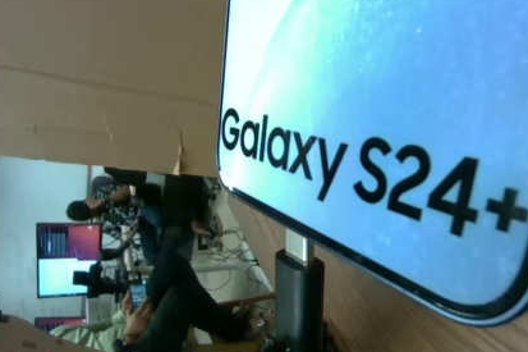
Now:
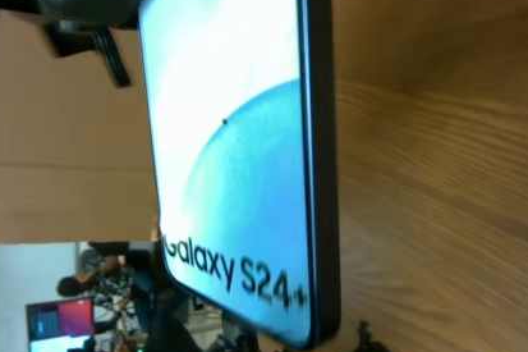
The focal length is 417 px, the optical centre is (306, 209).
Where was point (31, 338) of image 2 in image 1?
[39, 256]
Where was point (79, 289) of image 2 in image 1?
[89, 215]
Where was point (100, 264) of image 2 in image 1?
[110, 192]
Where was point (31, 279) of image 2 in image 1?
[42, 198]
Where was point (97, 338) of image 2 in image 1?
[103, 264]
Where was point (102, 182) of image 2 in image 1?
[129, 105]
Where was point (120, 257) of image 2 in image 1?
[131, 188]
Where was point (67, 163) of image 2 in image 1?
[94, 79]
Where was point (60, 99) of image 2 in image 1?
[92, 6]
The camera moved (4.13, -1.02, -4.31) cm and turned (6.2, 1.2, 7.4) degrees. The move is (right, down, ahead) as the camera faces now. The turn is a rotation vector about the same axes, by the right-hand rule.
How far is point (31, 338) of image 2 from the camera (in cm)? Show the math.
In image 1: (39, 256)
Lens distortion: small
Without the rotation = (39, 256) rotated by (-6.2, -1.2, -7.4) degrees = (32, 340)
Disparity in y = 340 - 338 = 2 px, too small to triangulate
Depth: about 250.4 cm
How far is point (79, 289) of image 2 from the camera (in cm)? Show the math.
In image 1: (89, 215)
Lens distortion: small
Without the rotation = (89, 215) rotated by (-6.2, -1.2, -7.4) degrees = (81, 290)
Disparity in x = 81 - 79 = 2 px, too small to triangulate
Depth: about 304.2 cm
